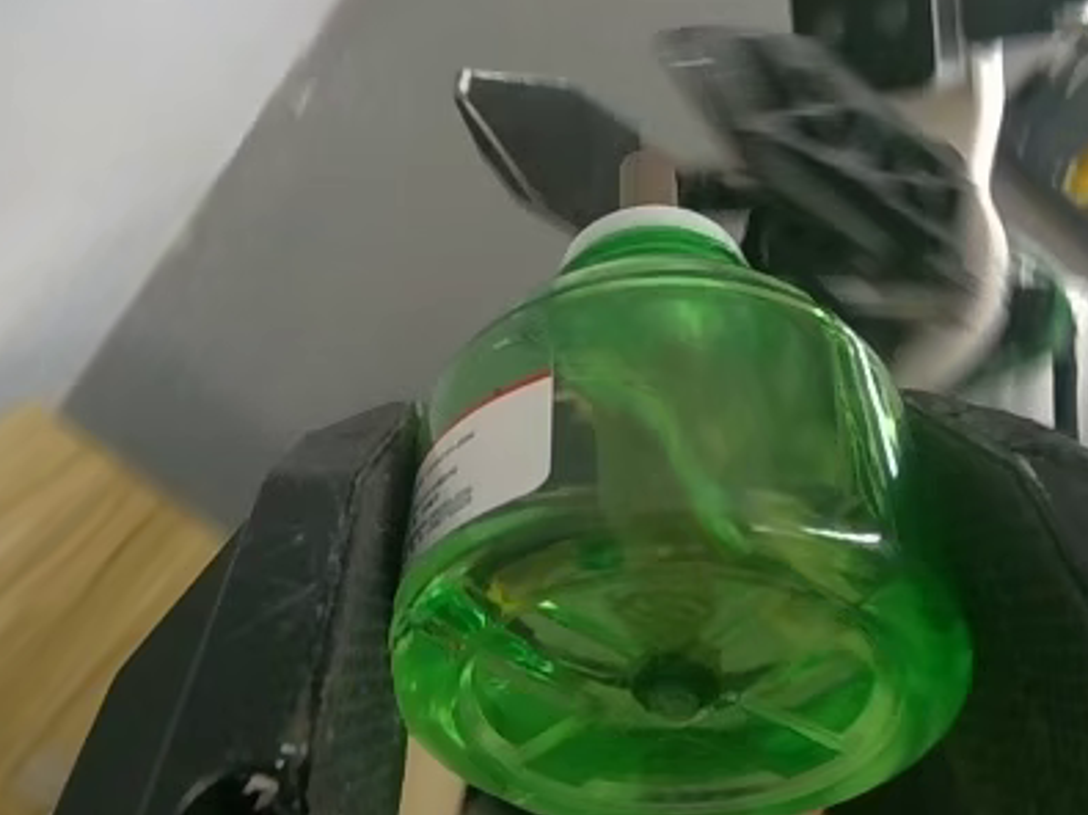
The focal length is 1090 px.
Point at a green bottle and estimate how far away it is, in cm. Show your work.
Position in the image: (670, 618)
Edge pixels: (398, 601), (904, 456)
Apparent size = sqrt((904 - 398)**2 + (601 - 456)**2) = 526 px
Real size ~ 4.0 cm
Depth = focal length * real size / apparent size = 1090 * 4.0 / 526 = 8.3 cm
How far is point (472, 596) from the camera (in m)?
0.077
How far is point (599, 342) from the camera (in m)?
0.086
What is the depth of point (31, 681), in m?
0.408
